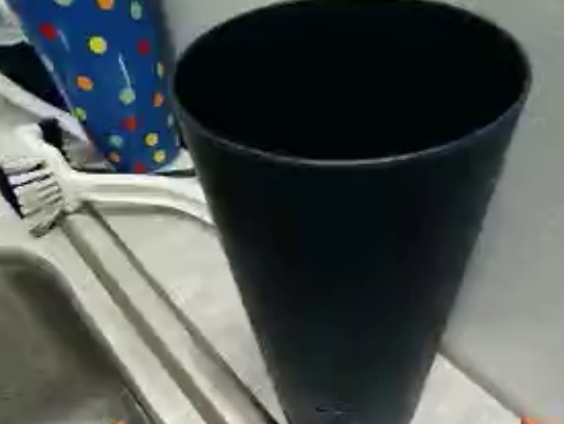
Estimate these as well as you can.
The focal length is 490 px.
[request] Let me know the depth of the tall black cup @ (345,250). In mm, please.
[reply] 118 mm
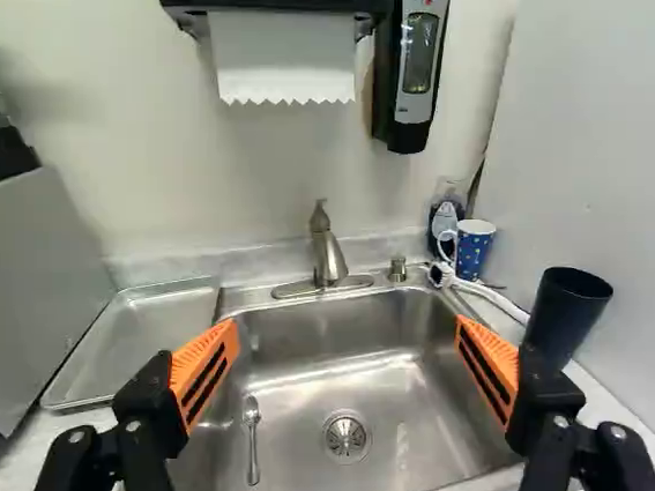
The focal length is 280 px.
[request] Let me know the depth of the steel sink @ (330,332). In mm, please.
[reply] 687 mm
